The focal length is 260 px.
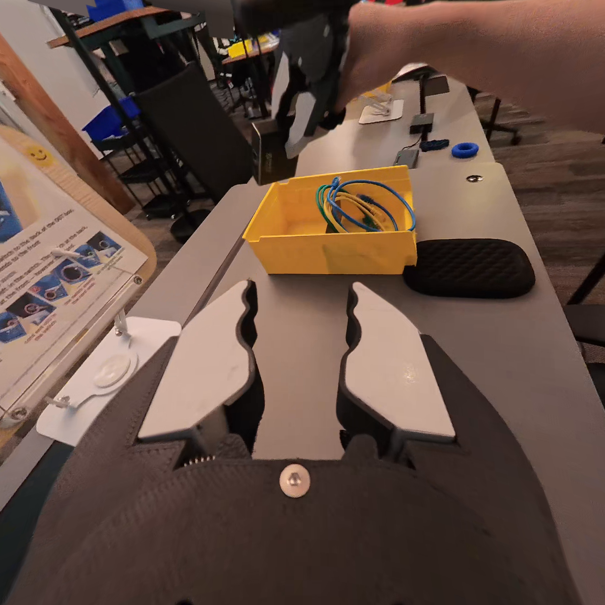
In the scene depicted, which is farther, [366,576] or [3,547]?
[3,547]

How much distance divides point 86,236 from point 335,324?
0.374 m

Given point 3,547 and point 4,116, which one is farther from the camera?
point 4,116

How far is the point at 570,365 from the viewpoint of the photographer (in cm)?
31.3

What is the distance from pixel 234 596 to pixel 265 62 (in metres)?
4.900

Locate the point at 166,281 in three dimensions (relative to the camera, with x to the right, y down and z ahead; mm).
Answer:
(-315, -47, 596)

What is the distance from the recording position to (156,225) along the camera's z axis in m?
2.394

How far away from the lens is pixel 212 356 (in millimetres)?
83

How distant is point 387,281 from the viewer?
0.459 m

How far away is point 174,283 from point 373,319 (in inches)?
22.89

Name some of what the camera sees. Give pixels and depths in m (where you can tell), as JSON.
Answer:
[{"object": "instruction board", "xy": [56, 260], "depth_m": 0.317}, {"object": "switch", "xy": [272, 157], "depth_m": 0.349}, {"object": "blue ring", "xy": [464, 149]}, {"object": "yellow bin", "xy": [328, 257], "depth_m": 0.455}, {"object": "dark chair", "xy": [192, 127], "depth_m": 0.917}]

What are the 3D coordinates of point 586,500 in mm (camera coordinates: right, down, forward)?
(265, 184, 239)

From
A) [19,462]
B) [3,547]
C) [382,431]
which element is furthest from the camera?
[19,462]

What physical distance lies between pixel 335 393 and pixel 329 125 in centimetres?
34.7

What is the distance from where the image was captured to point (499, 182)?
1.865 ft

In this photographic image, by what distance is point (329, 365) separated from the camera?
0.380 m

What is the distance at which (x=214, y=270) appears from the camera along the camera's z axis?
23.00 inches

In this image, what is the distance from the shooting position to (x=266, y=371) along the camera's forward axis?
0.394 meters
